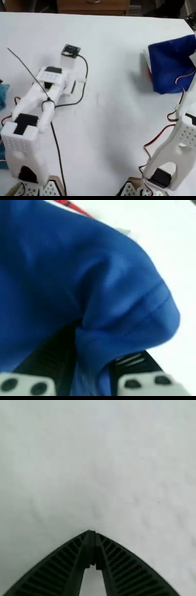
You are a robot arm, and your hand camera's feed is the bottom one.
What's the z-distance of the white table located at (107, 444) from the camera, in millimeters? ~115 millimeters.
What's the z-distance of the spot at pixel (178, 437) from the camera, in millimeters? ~112 millimeters.
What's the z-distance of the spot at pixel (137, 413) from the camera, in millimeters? ~112 millimeters.
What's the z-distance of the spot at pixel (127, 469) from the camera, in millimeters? ~116 millimeters.
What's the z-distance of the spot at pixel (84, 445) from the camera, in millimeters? ~116 millimeters.
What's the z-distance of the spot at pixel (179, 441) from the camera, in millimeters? ~112 millimeters.
